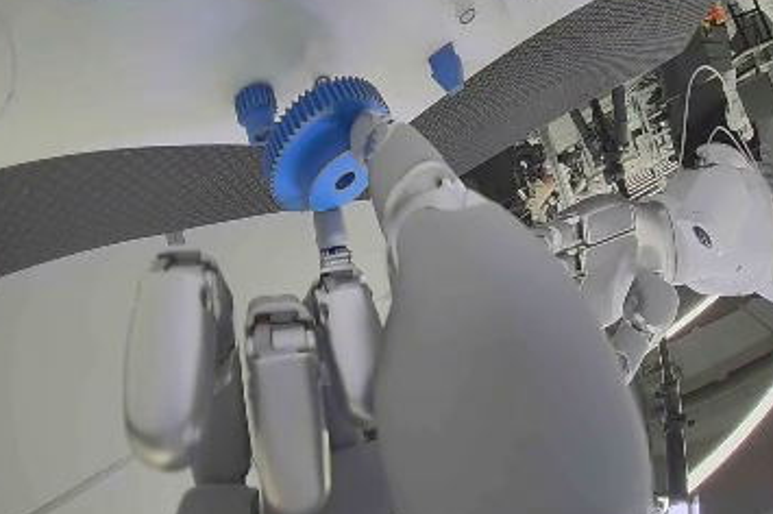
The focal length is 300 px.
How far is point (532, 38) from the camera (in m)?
0.217
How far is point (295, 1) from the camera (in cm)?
9.9
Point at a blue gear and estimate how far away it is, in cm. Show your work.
Pixel: (258, 105)
Opposite edges: (255, 83), (255, 144)
Size in pixels = 144 - 83 = 61 px
Real size ~ 2.6 cm
Depth = focal length * real size / size in pixels = 300 * 2.6 / 61 = 12.8 cm
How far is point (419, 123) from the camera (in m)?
0.293
